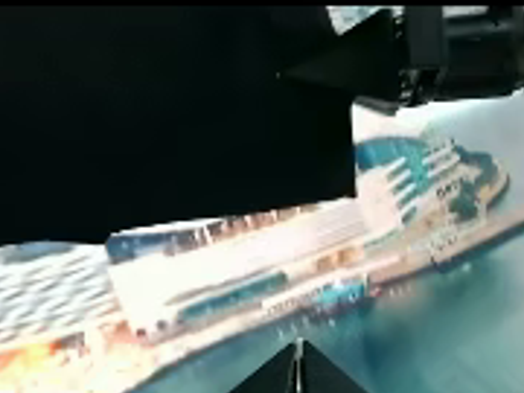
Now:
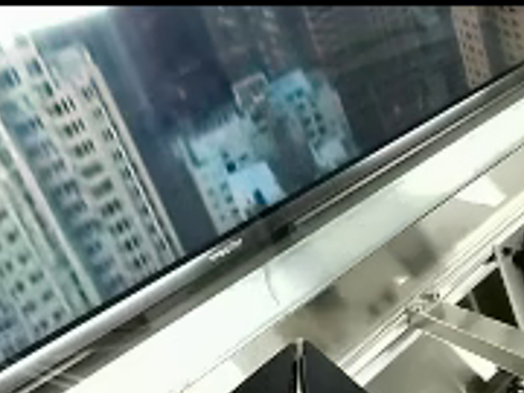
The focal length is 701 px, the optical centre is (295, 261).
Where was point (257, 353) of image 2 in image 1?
out of view
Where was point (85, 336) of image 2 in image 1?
out of view
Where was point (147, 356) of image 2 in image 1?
out of view
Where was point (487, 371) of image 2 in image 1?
out of view
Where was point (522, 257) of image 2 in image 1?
out of view
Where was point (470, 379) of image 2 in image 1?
out of view
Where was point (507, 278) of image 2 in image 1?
out of view
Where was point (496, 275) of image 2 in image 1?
out of view
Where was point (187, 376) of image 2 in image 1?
out of view
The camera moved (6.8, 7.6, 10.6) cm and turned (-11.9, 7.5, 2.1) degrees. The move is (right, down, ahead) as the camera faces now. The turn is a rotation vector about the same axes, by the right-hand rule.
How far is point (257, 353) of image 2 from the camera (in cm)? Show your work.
In image 1: out of view, so can't triangulate
Depth ≈ 46.9 cm
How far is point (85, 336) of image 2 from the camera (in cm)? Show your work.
In image 1: out of view, so can't triangulate
Depth ≈ 40.4 cm
